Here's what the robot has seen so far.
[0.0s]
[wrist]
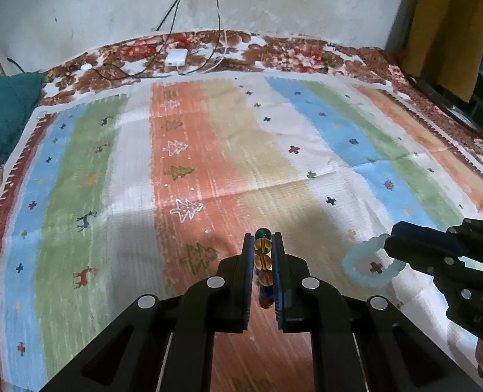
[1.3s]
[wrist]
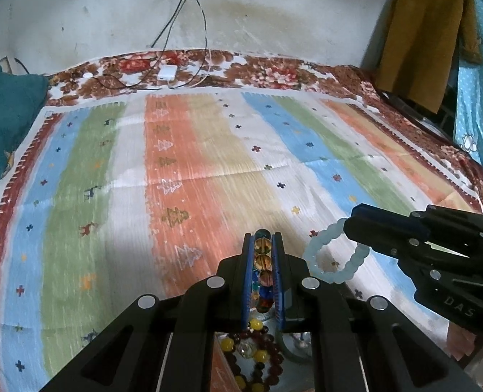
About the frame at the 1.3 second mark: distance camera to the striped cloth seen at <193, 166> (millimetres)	409
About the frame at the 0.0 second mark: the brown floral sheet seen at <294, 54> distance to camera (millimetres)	730
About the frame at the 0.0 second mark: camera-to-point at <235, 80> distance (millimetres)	554
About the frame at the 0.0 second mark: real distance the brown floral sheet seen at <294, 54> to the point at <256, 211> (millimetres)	756
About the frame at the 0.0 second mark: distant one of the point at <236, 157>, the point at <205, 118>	point at <205, 118>
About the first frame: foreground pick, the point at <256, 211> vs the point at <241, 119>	point at <256, 211>
